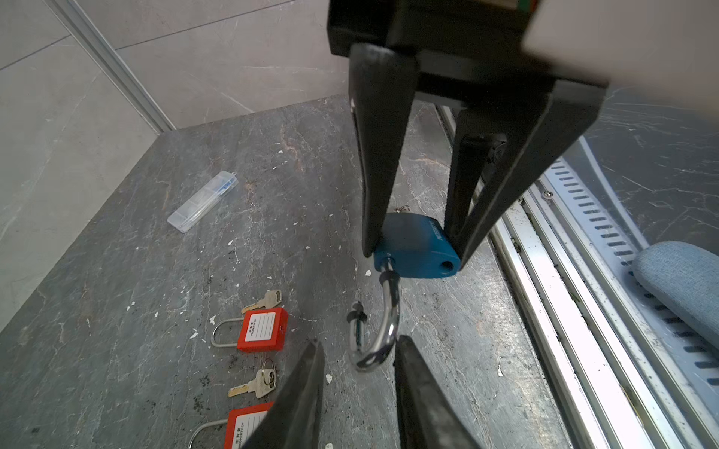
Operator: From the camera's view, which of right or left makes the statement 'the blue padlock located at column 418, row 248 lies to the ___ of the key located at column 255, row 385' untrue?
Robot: left
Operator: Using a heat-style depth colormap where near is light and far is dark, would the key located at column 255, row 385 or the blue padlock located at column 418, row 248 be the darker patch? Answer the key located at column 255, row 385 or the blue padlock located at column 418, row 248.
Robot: the key
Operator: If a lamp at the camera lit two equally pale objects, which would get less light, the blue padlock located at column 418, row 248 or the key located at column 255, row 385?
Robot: the key
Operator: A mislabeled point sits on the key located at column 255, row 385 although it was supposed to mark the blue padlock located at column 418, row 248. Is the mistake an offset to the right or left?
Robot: left
